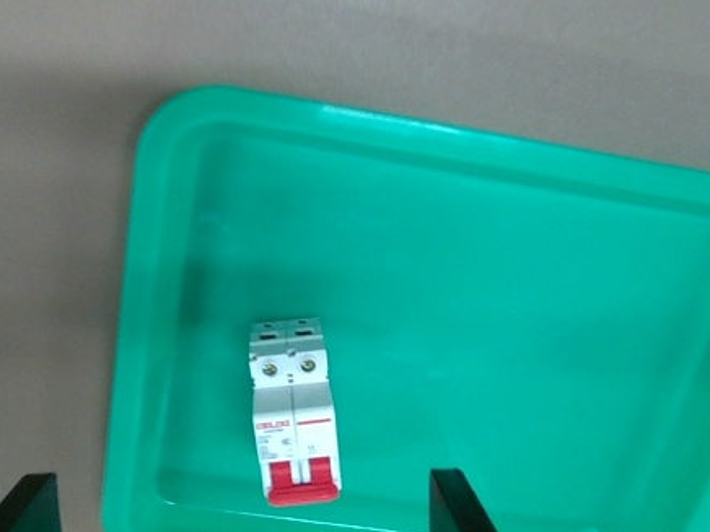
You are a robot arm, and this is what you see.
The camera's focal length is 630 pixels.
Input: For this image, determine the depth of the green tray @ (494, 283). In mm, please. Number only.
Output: 323
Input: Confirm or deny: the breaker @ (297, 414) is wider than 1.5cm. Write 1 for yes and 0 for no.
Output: 1
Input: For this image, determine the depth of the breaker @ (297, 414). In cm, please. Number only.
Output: 27.4
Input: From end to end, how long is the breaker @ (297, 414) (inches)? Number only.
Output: 3.4
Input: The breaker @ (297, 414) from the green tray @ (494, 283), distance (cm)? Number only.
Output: 12.5
